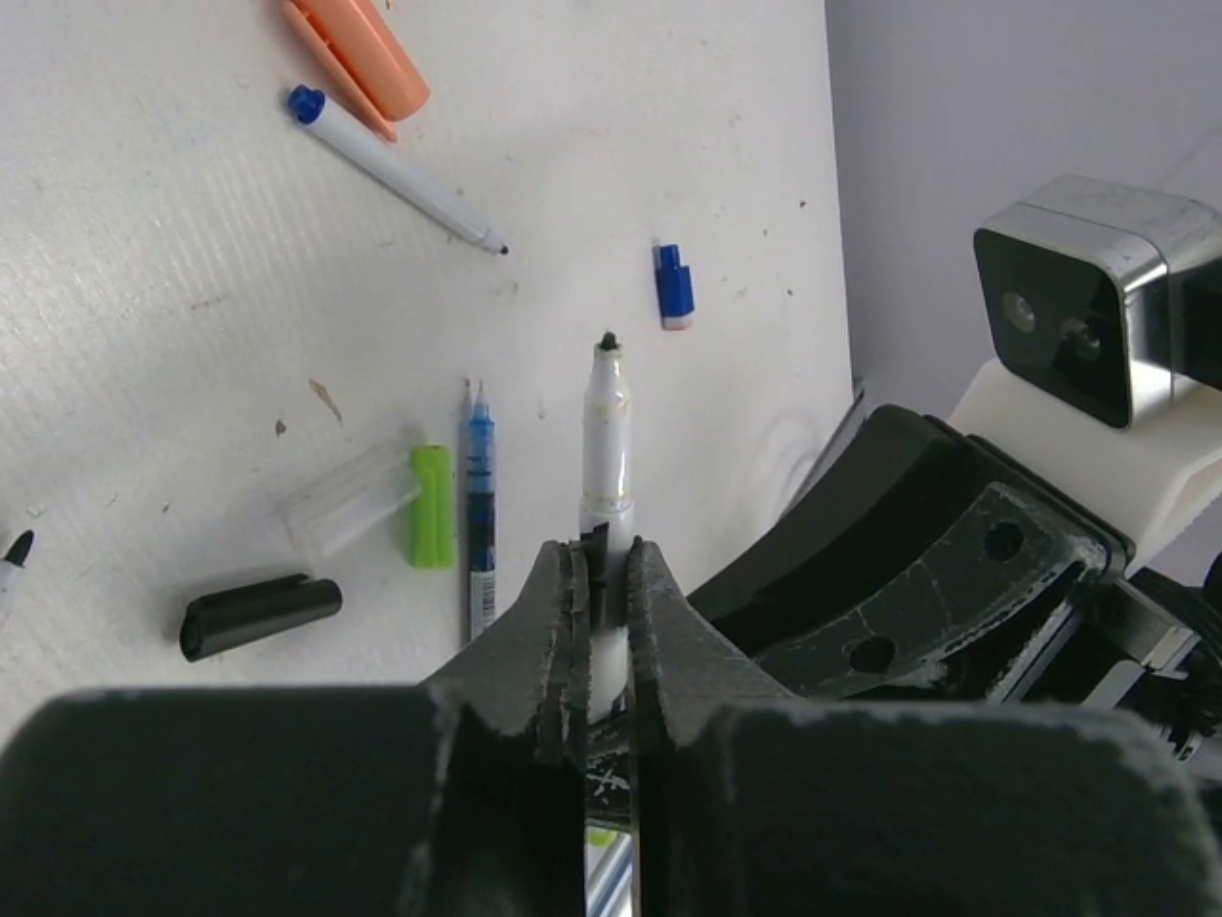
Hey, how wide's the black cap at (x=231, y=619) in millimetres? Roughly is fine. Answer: approx. 13mm
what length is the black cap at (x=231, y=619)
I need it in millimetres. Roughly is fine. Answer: approx. 41mm
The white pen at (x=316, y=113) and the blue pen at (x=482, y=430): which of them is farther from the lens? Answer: the blue pen
